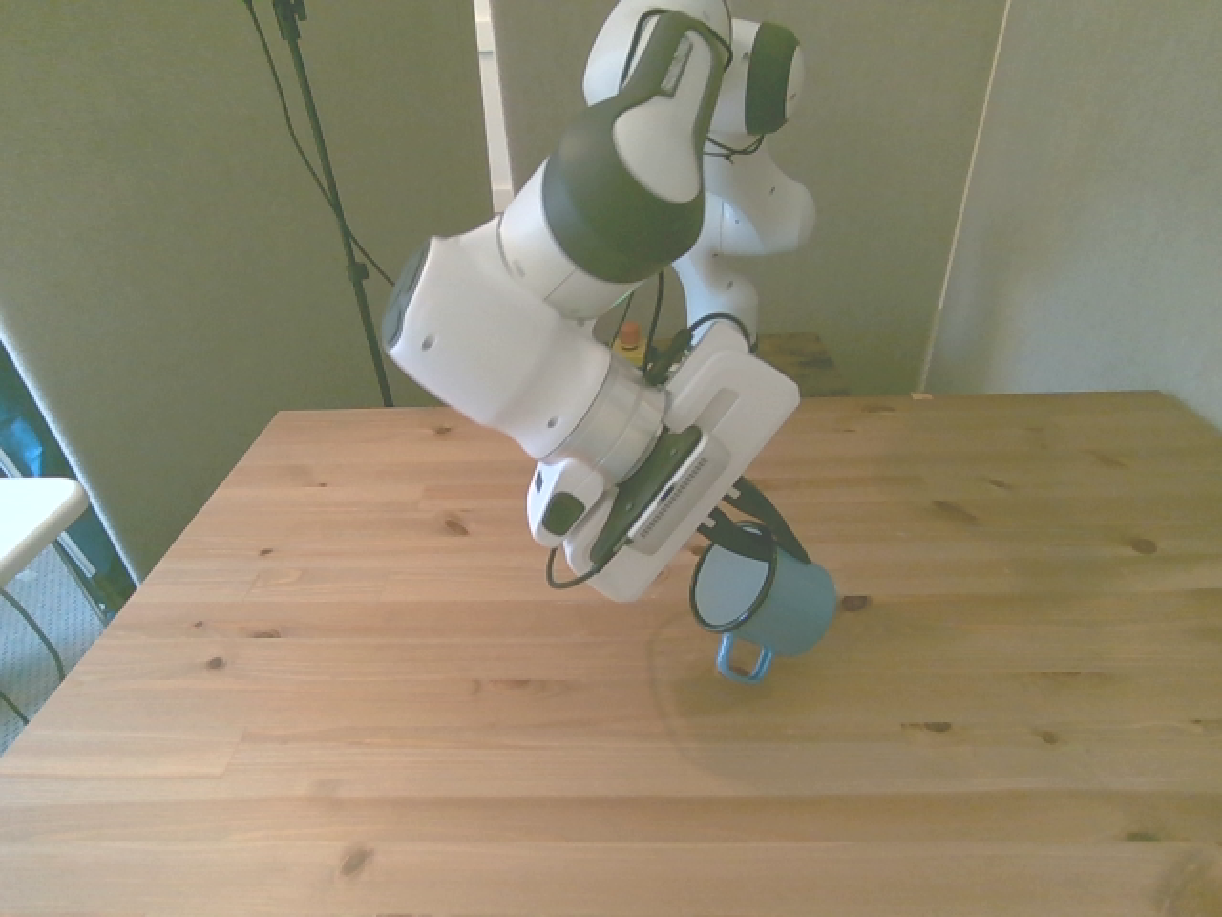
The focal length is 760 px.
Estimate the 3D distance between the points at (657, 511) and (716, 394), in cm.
9.0
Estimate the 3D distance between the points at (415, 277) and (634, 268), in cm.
12.6
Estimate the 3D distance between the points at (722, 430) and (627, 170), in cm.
17.9
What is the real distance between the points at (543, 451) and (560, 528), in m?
0.06
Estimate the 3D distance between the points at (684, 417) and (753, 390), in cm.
4.9
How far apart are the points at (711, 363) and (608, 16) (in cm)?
30.8
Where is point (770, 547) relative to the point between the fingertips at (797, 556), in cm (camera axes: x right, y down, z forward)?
-2.5, -1.0, -2.1
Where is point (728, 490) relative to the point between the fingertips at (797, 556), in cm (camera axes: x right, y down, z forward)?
-5.9, -5.3, -4.5
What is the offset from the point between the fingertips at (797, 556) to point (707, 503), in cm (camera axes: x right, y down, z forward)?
-7.5, -4.4, -5.2
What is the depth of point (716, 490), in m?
0.52
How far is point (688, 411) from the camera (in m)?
0.50
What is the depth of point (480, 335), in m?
0.43
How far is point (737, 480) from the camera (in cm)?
53.0
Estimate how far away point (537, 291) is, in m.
0.48
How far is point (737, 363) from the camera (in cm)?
48.9
